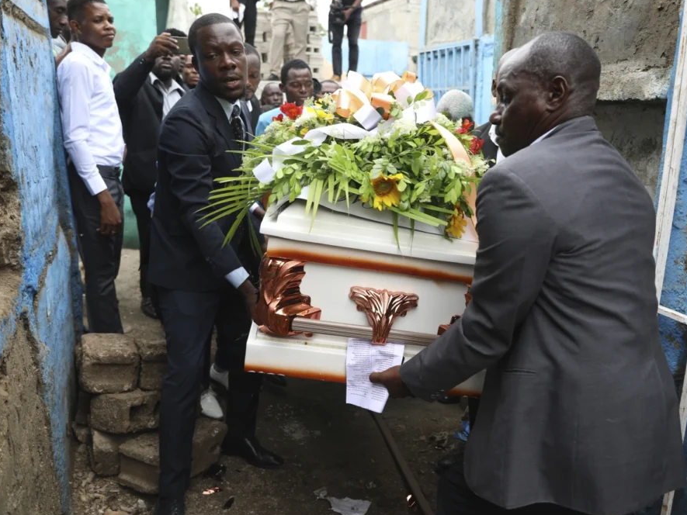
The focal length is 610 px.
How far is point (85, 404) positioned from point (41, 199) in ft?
3.63

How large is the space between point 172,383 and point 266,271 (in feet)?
3.78

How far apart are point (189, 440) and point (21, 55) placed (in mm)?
1812

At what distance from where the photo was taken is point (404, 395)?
1.91m

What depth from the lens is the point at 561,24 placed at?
122 inches

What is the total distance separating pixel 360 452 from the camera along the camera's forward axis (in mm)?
3526

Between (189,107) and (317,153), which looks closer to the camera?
(317,153)

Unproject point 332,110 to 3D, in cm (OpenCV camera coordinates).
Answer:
(-4, -55, 228)

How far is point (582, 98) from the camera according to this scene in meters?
1.67

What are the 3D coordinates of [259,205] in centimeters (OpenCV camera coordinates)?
(-46, -29, 335)

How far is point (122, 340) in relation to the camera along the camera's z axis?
314cm

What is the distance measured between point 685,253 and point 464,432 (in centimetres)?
170

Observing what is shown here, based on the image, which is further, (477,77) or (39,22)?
(477,77)

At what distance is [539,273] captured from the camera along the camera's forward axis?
153 centimetres

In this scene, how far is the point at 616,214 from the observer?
159cm

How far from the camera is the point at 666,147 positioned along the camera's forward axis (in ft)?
7.29

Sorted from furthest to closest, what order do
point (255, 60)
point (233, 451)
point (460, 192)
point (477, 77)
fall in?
point (477, 77), point (255, 60), point (233, 451), point (460, 192)

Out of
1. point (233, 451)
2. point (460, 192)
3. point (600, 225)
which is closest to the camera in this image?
point (600, 225)

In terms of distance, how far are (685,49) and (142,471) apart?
292 centimetres

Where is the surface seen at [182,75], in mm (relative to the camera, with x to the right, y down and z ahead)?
(-1321, -1496, 4994)

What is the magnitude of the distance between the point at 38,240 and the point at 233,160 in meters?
0.90

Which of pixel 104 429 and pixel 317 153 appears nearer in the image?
pixel 317 153

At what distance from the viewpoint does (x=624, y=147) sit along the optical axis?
2743 mm
